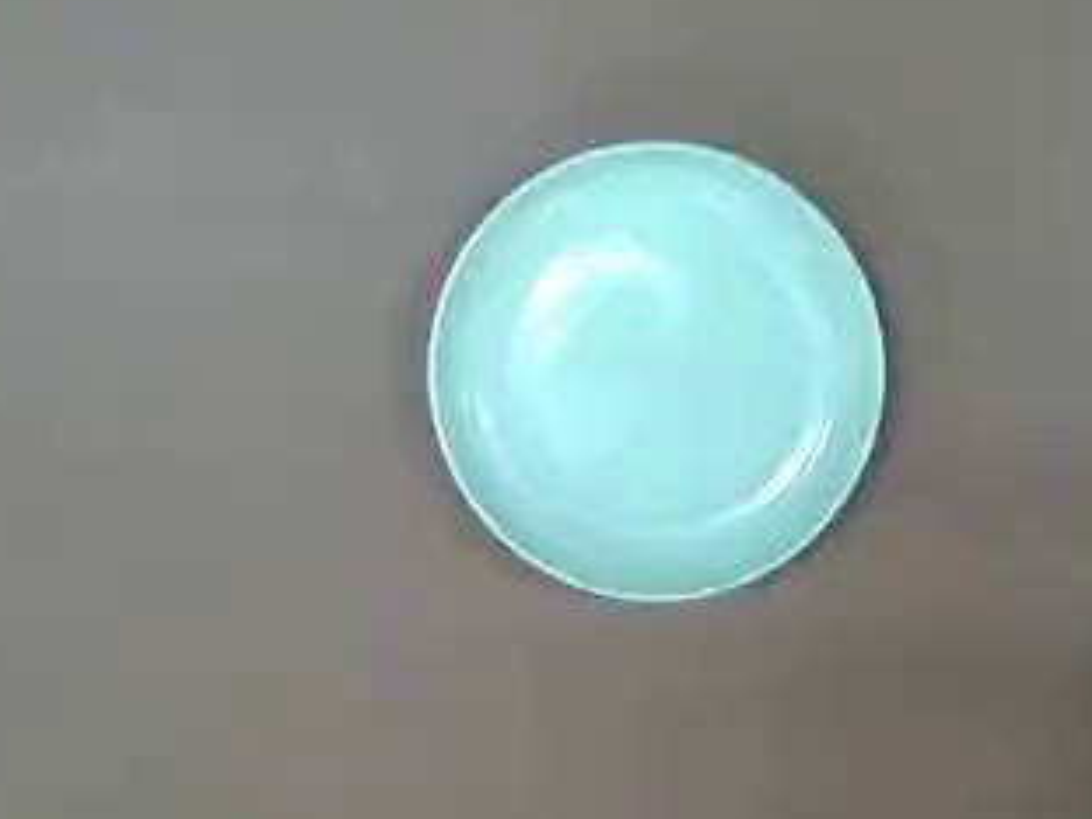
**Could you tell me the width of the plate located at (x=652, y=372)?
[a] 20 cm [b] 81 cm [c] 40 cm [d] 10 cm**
a

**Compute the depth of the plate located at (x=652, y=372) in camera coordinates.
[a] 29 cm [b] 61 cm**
b

